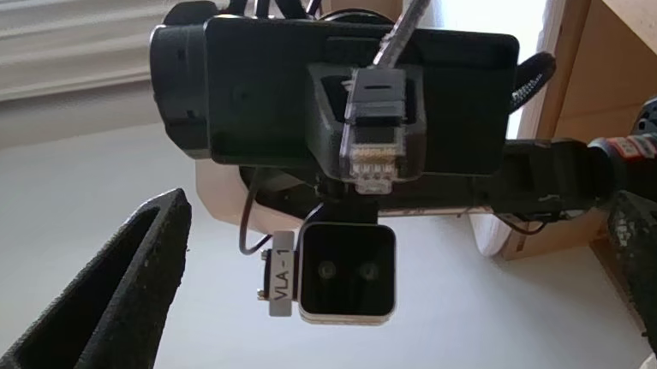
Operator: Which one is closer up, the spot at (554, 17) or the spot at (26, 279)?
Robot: the spot at (554, 17)
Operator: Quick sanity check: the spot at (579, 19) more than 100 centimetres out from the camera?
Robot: yes
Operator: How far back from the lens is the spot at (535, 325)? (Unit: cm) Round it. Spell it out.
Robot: one hundred eighty-nine centimetres
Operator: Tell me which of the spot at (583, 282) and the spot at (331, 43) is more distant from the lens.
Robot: the spot at (583, 282)
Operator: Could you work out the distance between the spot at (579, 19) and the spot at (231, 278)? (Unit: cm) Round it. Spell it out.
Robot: one hundred forty-nine centimetres
